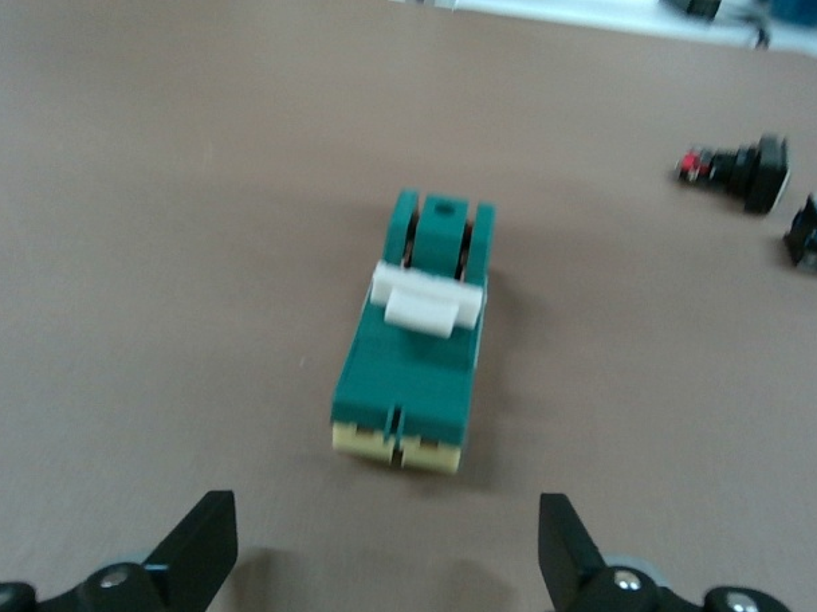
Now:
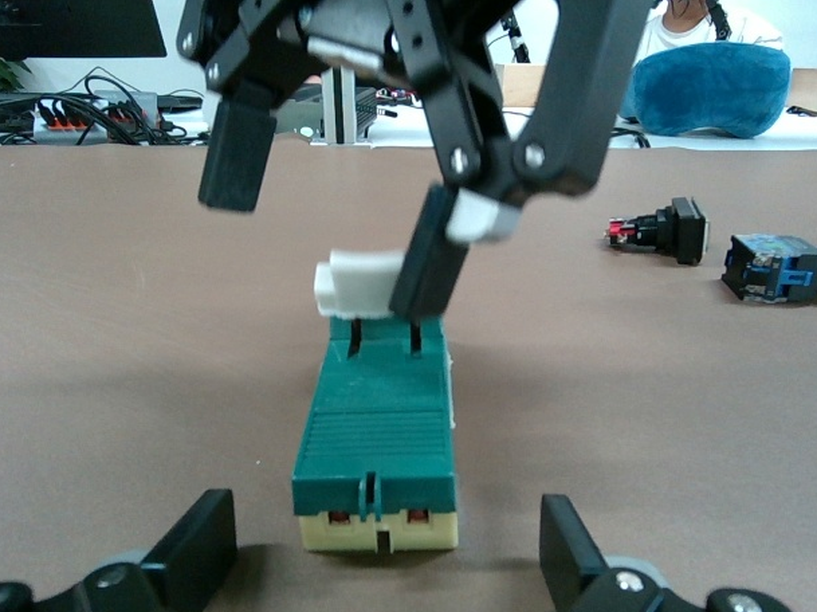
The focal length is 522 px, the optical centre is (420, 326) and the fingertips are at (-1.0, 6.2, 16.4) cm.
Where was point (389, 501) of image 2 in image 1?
[409, 429]
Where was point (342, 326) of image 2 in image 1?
[396, 245]
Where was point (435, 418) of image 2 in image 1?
[461, 367]
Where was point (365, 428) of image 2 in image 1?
[400, 363]
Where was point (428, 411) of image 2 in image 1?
[456, 359]
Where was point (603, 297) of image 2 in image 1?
[653, 239]
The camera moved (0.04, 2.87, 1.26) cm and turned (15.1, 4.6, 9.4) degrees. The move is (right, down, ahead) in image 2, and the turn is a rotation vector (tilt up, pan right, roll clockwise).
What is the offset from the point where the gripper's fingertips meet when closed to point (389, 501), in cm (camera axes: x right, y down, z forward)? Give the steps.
In image 1: (409, 429)
Lens distortion: small
Corrected for the turn = (409, 429) rotated by (-15.1, -4.6, -9.4) degrees = (395, 588)
Parallax in y = 588 - 501 = 87 px
Pixels from centre = 588 - 326 = 262 px
Depth = (focal length * move down - pixels from centre * move ahead) / parallax = (522 * 2.87 - 262 * 1.26) / 87 = (1498.14 - 330.12) / 87 = 1168.02 / 87 = 13.4 cm
Right of the camera = (x - centre x) * depth / focal length = (389 - 420) * 13.4 / 522 = -0.8 cm
Down from the camera = (y - centre y) * depth / focal length = (501 - 326) * 13.4 / 522 = 4.5 cm
From the fingertips = (right, down, depth) - fingertips = (-0.8, 4.5, 13.4) - (-1.0, 6.2, 16.4) = (0.2, -1.7, -3.0) cm
Between the fingers? no
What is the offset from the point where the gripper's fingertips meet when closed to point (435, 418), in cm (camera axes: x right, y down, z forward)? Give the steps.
In image 1: (461, 367)
Lens distortion: small
Corrected for the turn = (461, 367) rotated by (-15.1, -4.6, -9.4) degrees = (438, 506)
Parallax in y = 506 - 418 = 88 px
Pixels from centre = 506 - 326 = 180 px
Depth = (focal length * move down - pixels from centre * move ahead) / parallax = (522 * 2.87 - 180 * 1.26) / 88 = (1498.14 - 226.8) / 88 = 1271.34 / 88 = 14.4 cm
Right of the camera = (x - centre x) * depth / focal length = (435 - 420) * 14.4 / 522 = 0.4 cm
Down from the camera = (y - centre y) * depth / focal length = (418 - 326) * 14.4 / 522 = 2.5 cm
From the fingertips = (right, down, depth) - fingertips = (0.4, 2.5, 14.4) - (-1.0, 6.2, 16.4) = (1.4, -3.7, -2.0) cm
Between the fingers? no
